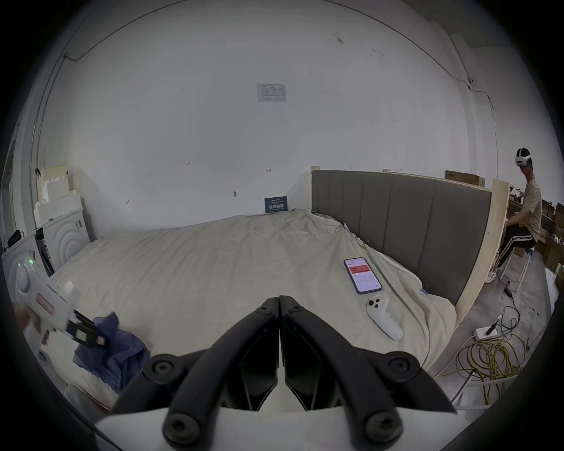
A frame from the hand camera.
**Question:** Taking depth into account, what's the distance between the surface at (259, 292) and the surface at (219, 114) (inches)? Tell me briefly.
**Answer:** Best guess: 48.0 inches.

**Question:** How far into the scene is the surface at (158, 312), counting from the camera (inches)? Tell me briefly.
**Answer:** Estimated at 13.9 inches.

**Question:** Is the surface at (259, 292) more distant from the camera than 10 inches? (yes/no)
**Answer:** Yes.

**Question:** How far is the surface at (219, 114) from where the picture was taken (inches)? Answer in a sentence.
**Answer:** It's about 39.5 inches away.

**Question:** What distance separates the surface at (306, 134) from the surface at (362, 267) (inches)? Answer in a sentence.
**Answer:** My estimate is 43.1 inches.

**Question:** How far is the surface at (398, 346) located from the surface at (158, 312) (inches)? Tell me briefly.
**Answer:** Around 24.1 inches.

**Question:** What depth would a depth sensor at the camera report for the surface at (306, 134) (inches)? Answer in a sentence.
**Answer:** It's roughly 46.5 inches from the lens.

